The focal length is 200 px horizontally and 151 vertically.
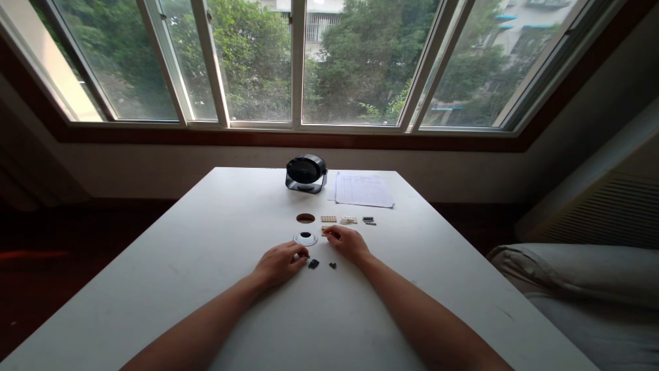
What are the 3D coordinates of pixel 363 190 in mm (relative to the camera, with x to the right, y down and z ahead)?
(132, 25, 857)

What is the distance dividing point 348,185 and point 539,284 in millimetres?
953

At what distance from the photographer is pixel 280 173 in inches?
37.66

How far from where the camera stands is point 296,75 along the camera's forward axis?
1101mm

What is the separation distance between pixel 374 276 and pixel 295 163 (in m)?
0.523

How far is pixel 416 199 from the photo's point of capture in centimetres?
82.4

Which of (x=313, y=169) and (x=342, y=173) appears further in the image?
(x=342, y=173)

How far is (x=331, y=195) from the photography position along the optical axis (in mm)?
793

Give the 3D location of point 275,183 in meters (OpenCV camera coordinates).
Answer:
(-0.238, -0.012, 0.864)

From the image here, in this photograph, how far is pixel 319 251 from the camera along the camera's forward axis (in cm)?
52.3

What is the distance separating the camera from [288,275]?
16.94 inches

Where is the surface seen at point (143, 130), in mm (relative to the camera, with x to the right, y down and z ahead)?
(-1280, -503, 1247)

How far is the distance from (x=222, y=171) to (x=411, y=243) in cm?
87.9

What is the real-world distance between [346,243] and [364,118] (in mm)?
7801

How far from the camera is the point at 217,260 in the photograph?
472 mm

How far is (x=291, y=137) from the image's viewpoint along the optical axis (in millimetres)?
1464

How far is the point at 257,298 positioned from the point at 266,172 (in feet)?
2.359

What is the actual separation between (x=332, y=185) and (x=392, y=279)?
1.743ft

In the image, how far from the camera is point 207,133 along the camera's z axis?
1.301m
